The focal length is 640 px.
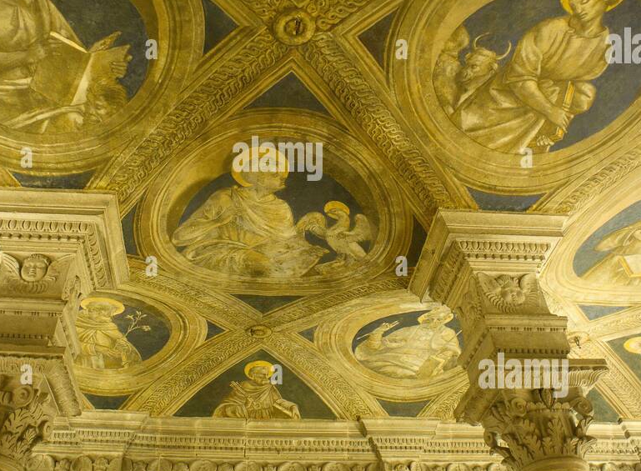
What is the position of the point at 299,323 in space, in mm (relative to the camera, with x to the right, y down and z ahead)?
(-348, 1414, 10415)

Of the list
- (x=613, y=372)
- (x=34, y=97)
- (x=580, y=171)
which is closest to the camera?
(x=34, y=97)

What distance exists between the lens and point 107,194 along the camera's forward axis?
7.34 meters

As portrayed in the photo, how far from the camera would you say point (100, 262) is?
748 cm

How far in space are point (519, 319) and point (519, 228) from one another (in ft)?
4.42

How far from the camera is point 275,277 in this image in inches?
372

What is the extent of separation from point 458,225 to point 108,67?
442 centimetres

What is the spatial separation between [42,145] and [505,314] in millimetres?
5470

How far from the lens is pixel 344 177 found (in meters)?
8.05

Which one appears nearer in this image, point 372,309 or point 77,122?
point 77,122

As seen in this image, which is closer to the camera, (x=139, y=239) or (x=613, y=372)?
(x=139, y=239)

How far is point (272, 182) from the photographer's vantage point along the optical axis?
8.02 meters

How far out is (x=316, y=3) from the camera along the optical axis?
646 cm

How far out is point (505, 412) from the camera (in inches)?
251

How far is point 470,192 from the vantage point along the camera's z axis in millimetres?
7921

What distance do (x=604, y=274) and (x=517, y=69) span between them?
400cm

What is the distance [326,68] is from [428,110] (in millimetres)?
1283

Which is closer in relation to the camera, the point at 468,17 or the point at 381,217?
the point at 468,17

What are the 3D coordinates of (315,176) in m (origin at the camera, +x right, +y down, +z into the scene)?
(-0.07, -0.75, 8.01)

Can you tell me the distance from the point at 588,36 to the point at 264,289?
548 cm

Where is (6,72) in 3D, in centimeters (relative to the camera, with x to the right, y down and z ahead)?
(-328, -170, 640)

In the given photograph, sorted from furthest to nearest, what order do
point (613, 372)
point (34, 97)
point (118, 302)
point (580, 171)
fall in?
point (613, 372) > point (118, 302) > point (580, 171) > point (34, 97)

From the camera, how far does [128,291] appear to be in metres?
9.54
